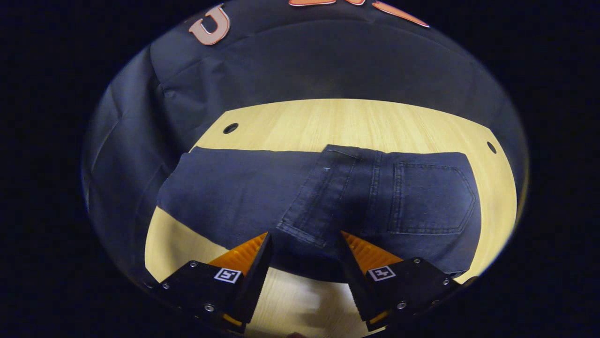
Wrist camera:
Query: How far is the wooden table at pixel (356, 122) from where the picture was taken? Use mm. Just the number.
Result: 319
Query: I'd like the distance from the camera to the back pocket at pixel (429, 197). Use mm. Just the number.
Result: 153
Query: How distant is the back pocket at pixel (429, 197) from the wooden table at pixel (356, 122)? Use mm. Just the number.
Result: 245
Query: Along the viewing direction, how far away is pixel (353, 196)? Use mm. Just the number.
Result: 187
Query: how far away is pixel (224, 257) from the camera in this shot
Use mm. Just the number.
Result: 94
